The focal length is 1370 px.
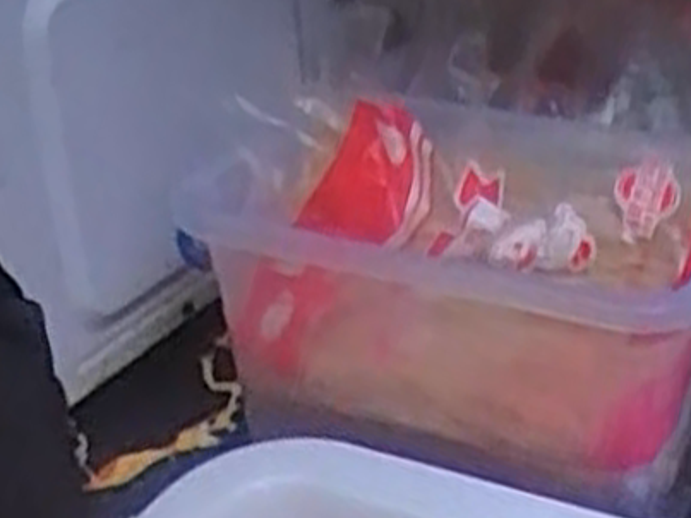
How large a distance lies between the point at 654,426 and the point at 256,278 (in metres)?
0.168

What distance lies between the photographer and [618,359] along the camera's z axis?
48.8 cm

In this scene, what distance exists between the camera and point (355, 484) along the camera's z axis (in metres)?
0.391

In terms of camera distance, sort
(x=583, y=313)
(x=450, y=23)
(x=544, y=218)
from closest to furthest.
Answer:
(x=583, y=313), (x=544, y=218), (x=450, y=23)

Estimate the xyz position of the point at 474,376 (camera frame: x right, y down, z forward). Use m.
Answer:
(0.050, 0.046, 0.532)

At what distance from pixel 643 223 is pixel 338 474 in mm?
187

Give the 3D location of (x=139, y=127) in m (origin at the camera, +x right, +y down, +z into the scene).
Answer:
(-0.086, -0.056, 0.586)

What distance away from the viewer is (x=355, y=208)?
1.886 ft

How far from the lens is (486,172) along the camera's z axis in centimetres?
57.4

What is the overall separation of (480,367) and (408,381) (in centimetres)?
3.6

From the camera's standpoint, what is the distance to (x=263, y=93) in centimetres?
56.2

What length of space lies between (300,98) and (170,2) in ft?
0.212

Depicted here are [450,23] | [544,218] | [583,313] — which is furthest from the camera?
[450,23]

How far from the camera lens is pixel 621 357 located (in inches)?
19.15

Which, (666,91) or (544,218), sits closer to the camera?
(544,218)

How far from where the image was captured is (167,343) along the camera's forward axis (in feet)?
2.359

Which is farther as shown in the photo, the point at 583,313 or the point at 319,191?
the point at 319,191

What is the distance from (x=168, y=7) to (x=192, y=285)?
0.528 ft

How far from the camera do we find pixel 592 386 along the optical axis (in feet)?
1.663

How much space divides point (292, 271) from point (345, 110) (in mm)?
76

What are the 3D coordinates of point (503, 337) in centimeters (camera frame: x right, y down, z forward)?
(5.9, 2.9, 50.7)

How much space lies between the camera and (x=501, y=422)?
54.3 cm

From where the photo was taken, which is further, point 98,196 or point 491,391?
point 98,196
